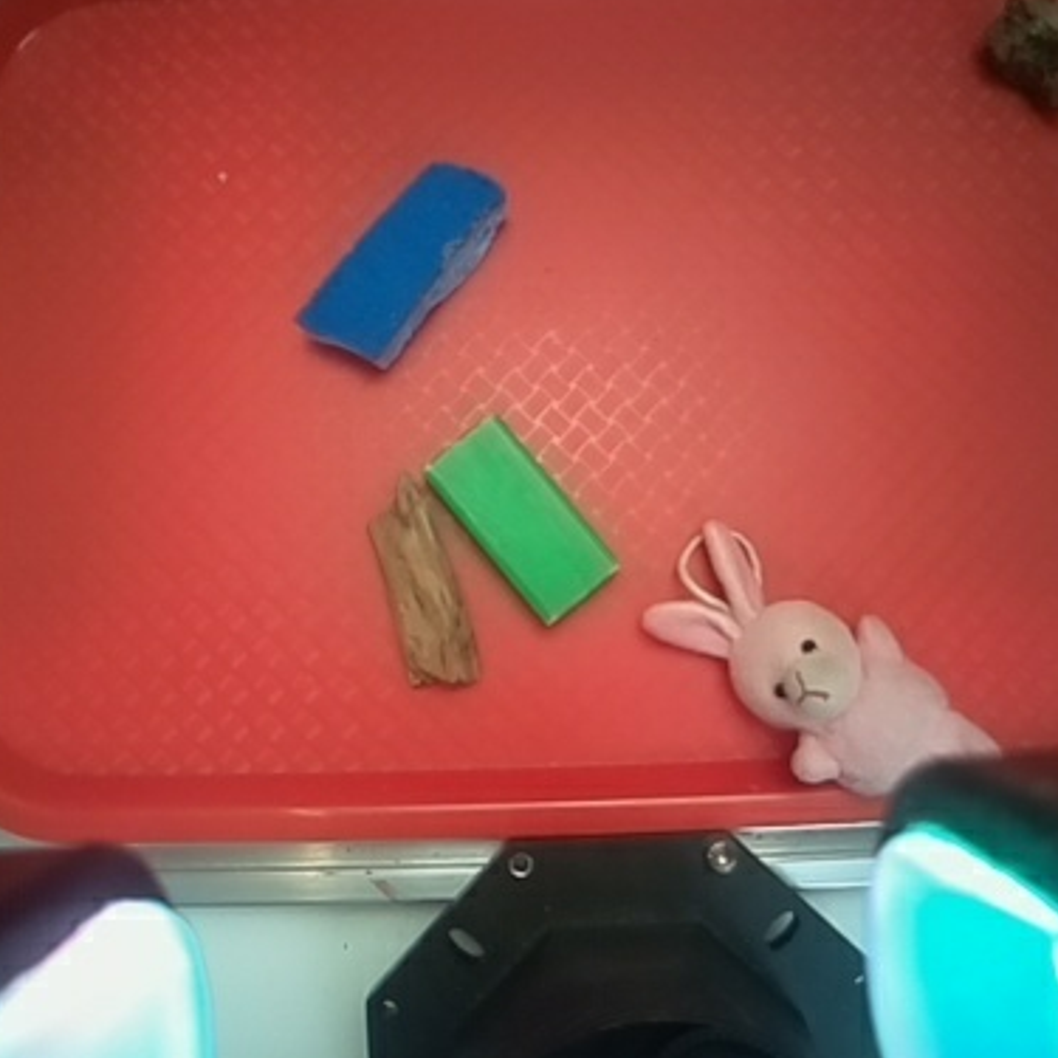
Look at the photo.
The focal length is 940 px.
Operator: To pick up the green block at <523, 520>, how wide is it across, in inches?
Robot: ~1.2 in.
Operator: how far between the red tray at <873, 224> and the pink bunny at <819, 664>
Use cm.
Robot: ~14.9 cm.
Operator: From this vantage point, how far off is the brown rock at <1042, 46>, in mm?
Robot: ~296 mm.
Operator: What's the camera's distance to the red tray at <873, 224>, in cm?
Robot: ~30.0 cm.
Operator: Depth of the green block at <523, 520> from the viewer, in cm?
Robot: ~27.9 cm.
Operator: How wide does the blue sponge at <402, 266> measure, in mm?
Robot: ~31 mm.
